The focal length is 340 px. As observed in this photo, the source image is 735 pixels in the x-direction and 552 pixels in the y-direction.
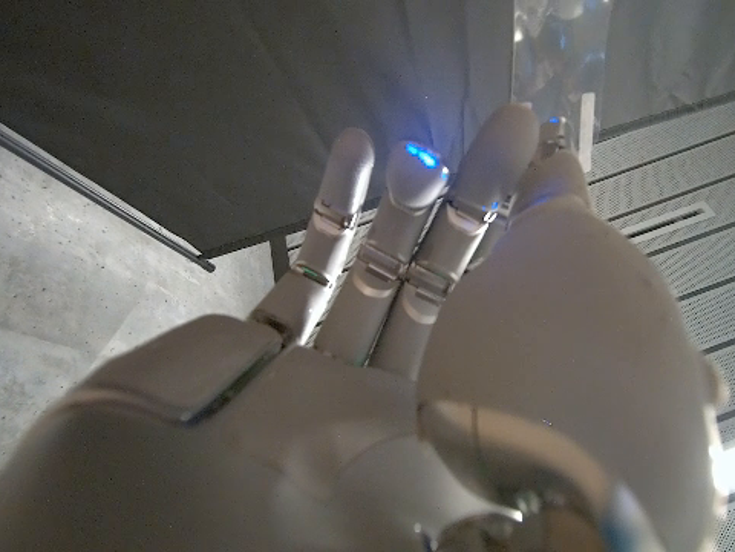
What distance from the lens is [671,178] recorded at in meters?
1.403

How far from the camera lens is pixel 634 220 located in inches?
54.05

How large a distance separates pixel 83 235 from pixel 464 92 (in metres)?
0.780

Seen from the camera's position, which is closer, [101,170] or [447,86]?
[447,86]

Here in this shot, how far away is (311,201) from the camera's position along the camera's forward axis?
0.779 meters

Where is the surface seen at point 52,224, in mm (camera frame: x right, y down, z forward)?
(-559, -84, 723)

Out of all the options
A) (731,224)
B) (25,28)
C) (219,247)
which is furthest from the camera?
(731,224)

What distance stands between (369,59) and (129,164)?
1.445 feet

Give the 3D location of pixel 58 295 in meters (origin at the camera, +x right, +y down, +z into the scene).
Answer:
(-0.528, 0.033, 0.690)

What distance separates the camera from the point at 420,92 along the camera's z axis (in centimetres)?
58.8

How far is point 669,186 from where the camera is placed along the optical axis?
139.1 cm

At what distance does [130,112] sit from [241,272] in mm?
798

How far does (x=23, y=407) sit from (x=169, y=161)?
40.2 centimetres

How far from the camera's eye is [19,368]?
594 millimetres

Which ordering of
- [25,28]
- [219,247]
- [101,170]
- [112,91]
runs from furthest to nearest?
1. [219,247]
2. [101,170]
3. [112,91]
4. [25,28]

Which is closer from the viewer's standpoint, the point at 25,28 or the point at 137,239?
the point at 25,28

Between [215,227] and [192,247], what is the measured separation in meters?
0.106

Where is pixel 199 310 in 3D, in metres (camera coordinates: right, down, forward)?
(-0.458, 0.092, 1.045)

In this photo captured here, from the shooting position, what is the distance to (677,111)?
0.697 m

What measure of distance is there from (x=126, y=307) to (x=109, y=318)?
5.0cm

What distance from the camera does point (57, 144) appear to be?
2.011 feet

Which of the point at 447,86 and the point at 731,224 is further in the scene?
the point at 731,224

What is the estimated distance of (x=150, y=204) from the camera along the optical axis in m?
0.737
